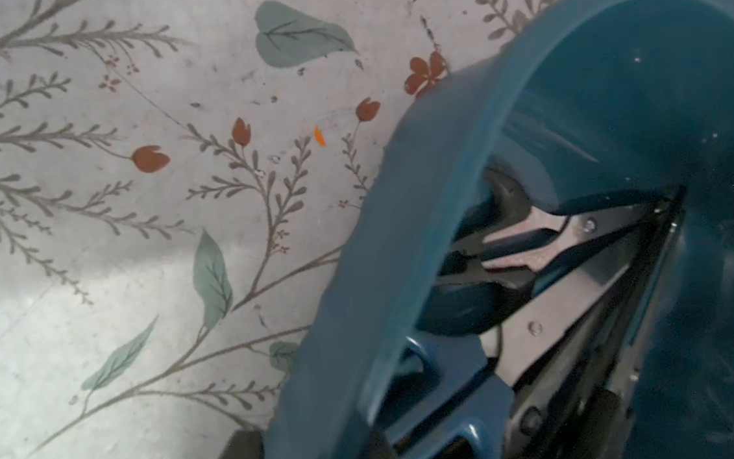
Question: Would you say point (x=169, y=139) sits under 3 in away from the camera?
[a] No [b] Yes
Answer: [a] No

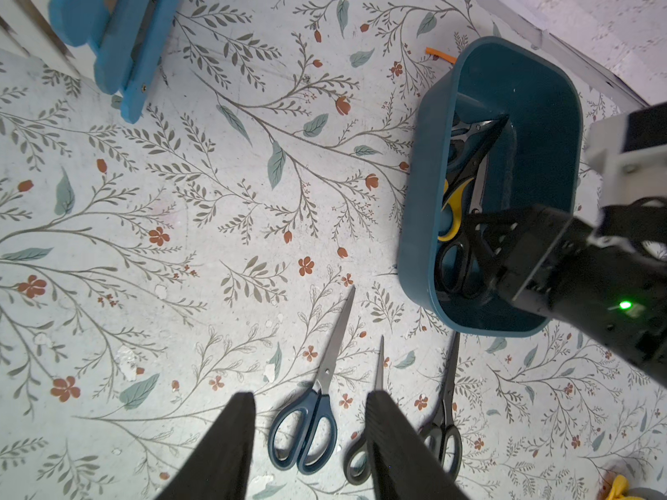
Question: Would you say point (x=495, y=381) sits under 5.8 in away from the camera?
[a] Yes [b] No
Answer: [b] No

